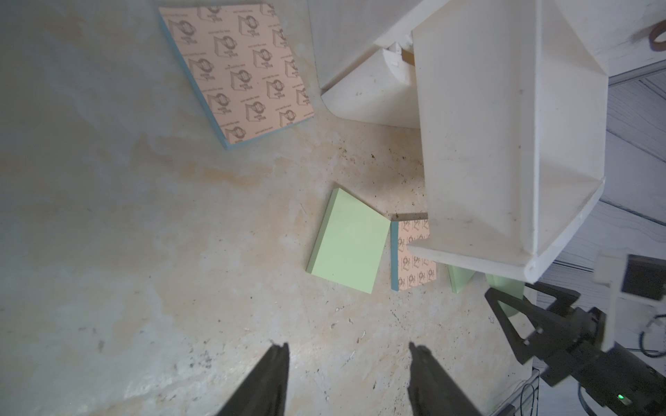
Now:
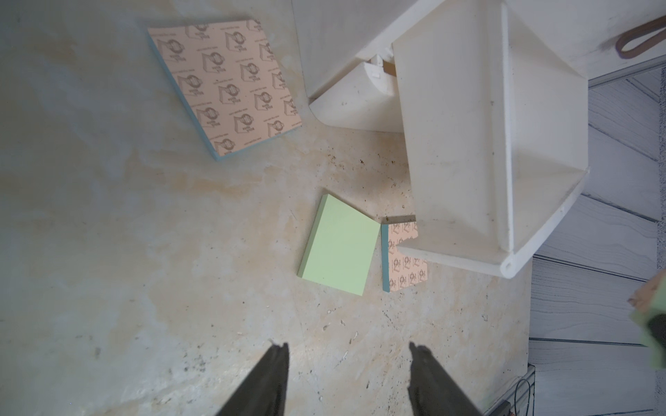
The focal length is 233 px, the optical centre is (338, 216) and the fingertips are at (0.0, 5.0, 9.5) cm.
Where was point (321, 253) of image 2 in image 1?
[331, 249]
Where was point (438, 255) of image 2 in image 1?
[453, 255]
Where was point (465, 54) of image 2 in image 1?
[494, 39]
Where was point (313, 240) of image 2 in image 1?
[322, 235]
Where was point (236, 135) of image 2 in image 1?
[247, 123]
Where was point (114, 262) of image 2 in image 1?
[119, 252]
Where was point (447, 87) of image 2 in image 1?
[473, 74]
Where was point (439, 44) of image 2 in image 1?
[465, 29]
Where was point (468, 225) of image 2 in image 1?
[487, 224]
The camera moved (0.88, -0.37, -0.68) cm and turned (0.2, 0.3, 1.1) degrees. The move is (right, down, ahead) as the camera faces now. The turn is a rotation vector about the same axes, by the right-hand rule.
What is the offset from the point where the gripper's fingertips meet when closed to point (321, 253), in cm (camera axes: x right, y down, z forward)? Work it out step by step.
Match in image 1: (331, 249)
Lens distortion: small
Without the rotation = (331, 249) rotated by (-0.2, -0.3, -1.1) degrees = (330, 250)
Shift in x = 330 - 321 = 9 px, too small to triangulate
Depth by eye ≈ 21.8 cm
Right of the camera ≈ -1.5 cm
Down from the camera ≈ 3.2 cm
Offset = (right, down, depth) - fingertips = (-1.5, 3.2, 21.8) - (0.0, 5.0, 9.5) = (-1.5, -1.8, 12.3) cm
Is that point where the fingertips would close? no
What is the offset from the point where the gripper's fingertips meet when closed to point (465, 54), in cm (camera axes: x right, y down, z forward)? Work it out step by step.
Match in image 1: (494, 39)
Lens distortion: small
Without the rotation = (494, 39) rotated by (-0.2, -0.3, -1.1) degrees = (488, 38)
Shift in x = 488 - 465 = 23 px
Pixels from centre = 488 - 338 = 150 px
Depth = (focal length * move right - pixels from centre * move ahead) / shift = (233 * 0.88 - 150 * (-0.68)) / 23 = (205.04 - (-102)) / 23 = 307.04 / 23 = 13.3 cm
Right of the camera ≈ 7.3 cm
Down from the camera ≈ -8.7 cm
Offset = (right, down, depth) - fingertips = (7.3, -8.7, 13.3) - (0.0, 5.0, 9.5) = (7.3, -13.7, 3.8) cm
Is that point where the fingertips would close? no
